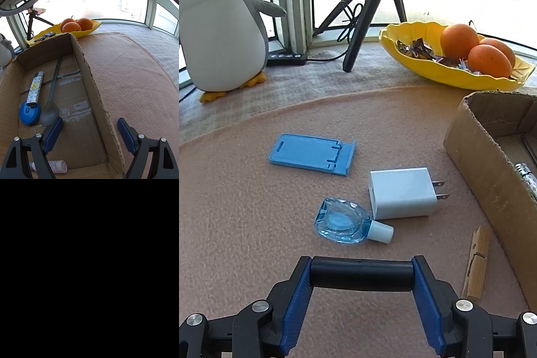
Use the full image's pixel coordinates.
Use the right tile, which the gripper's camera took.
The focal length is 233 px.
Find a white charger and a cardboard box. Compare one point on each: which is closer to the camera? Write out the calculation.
White charger: at (402, 194), depth ≈ 16.5 cm
Cardboard box: at (511, 199), depth ≈ 14.0 cm
Compare the depths: 14.0 < 16.5
Answer: cardboard box
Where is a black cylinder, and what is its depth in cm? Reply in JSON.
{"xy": [361, 275], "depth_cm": 10.8}
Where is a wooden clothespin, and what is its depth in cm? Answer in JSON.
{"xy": [477, 262], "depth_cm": 15.1}
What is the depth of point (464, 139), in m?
0.176
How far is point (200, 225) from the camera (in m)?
0.164
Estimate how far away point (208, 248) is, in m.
0.155
